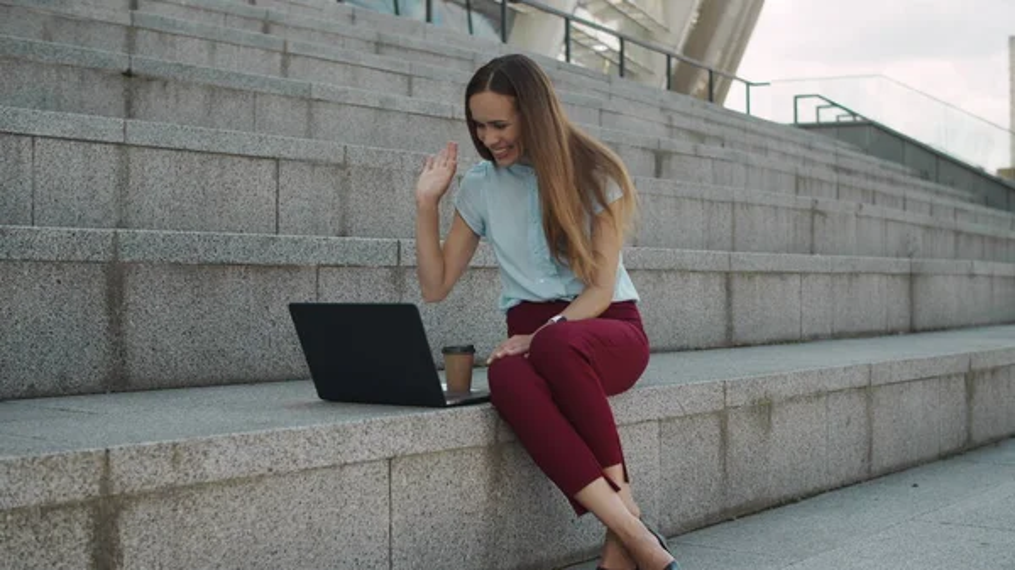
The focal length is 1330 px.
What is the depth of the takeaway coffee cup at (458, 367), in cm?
398.0
